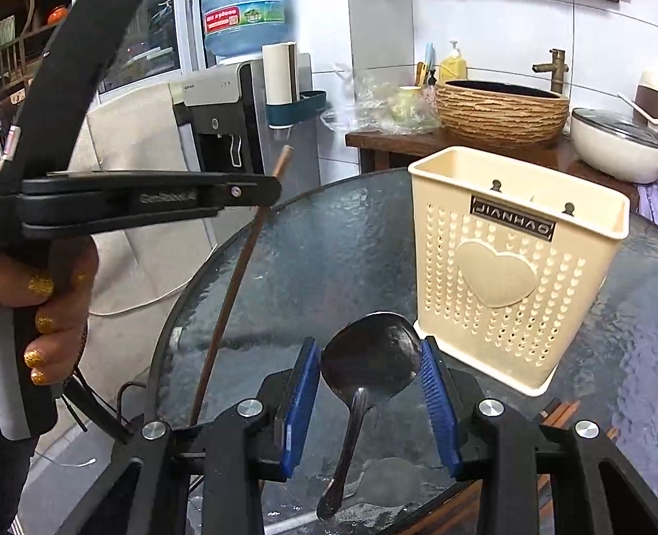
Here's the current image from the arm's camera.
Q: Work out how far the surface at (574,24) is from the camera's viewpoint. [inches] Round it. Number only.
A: 24
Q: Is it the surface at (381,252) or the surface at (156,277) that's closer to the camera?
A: surface at (381,252)
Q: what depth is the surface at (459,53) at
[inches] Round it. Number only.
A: 36
